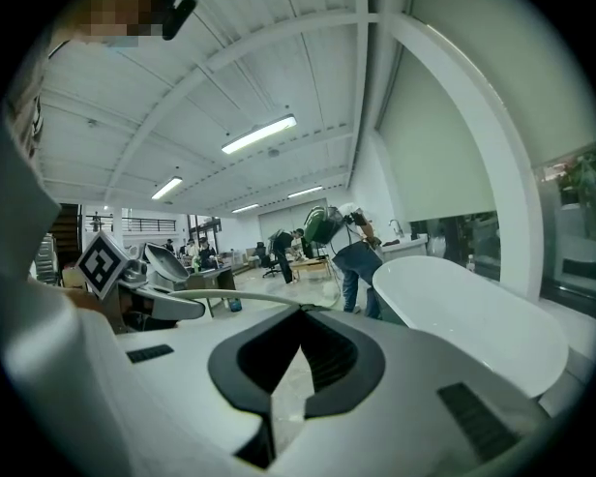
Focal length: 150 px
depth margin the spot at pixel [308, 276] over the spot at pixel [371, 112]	238 cm.
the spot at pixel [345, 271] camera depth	147 cm.
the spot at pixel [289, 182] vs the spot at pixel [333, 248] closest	The spot at pixel [333, 248].
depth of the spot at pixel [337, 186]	468 cm.
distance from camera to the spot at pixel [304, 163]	358 cm.
